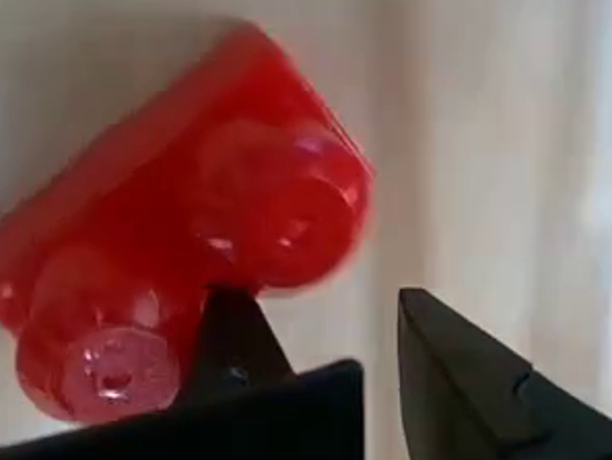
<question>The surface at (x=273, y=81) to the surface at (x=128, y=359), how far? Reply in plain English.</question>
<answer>The distance is about 48 millimeters.</answer>
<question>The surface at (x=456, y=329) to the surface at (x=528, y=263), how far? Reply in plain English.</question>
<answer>The distance is about 83 millimeters.</answer>
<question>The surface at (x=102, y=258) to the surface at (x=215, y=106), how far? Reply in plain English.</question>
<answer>The distance is about 29 millimeters.</answer>
